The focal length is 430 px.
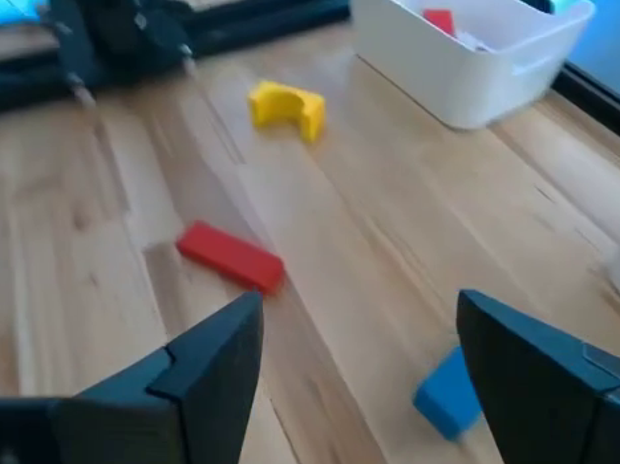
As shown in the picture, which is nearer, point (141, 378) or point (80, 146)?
point (141, 378)

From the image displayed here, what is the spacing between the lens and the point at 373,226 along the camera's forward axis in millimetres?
323

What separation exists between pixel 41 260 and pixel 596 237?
40.5 cm

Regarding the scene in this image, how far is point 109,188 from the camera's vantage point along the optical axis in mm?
359

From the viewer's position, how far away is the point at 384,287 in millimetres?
291

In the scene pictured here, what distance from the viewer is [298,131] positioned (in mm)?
393

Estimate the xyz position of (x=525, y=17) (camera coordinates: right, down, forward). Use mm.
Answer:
(209, -208, 409)

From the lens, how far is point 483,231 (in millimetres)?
315

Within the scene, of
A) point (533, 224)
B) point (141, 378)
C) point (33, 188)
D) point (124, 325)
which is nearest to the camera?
point (141, 378)

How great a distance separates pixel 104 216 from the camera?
0.340 meters

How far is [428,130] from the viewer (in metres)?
0.386

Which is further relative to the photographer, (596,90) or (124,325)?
(596,90)

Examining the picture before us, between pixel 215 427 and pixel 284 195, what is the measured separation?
0.280 meters

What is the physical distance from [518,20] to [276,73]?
246 millimetres

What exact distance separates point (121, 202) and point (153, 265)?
73 mm

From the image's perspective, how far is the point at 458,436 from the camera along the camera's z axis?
0.758 feet

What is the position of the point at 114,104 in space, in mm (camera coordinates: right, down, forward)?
(-191, -125, 426)

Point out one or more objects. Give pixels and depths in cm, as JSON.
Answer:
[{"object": "blue block", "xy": [449, 391], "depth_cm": 21.9}]
